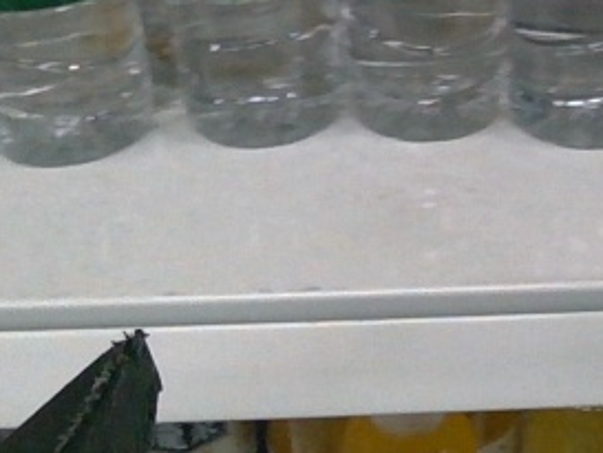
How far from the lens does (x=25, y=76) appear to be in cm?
31.6

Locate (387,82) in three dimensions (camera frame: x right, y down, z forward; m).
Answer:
(0.031, -0.052, 0.320)

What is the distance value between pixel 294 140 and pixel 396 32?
2.32 inches

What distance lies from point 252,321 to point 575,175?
0.401 ft

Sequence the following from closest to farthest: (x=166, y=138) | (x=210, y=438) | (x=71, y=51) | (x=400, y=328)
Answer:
(x=400, y=328) < (x=71, y=51) < (x=166, y=138) < (x=210, y=438)

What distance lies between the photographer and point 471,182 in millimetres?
303

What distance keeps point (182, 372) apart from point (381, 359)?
57mm

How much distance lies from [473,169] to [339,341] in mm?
90

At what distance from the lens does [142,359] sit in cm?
10.2

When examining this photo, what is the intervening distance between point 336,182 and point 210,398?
0.088 meters

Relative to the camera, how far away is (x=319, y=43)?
0.321m

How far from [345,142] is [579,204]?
9.3 cm

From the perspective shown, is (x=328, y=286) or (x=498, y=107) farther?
(x=498, y=107)

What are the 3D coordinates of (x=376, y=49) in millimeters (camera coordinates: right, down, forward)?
(27, -63, 314)

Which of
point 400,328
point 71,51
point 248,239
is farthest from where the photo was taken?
point 71,51

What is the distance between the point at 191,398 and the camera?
26.5cm

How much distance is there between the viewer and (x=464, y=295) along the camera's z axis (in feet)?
0.832

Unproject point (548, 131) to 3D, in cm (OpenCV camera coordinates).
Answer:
(9.1, -3.5, 31.8)

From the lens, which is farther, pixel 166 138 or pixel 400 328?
pixel 166 138

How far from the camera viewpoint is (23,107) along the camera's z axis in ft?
1.065

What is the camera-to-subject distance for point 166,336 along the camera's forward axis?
262 millimetres

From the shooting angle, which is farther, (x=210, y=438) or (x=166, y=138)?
(x=210, y=438)

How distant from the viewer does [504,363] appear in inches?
10.02
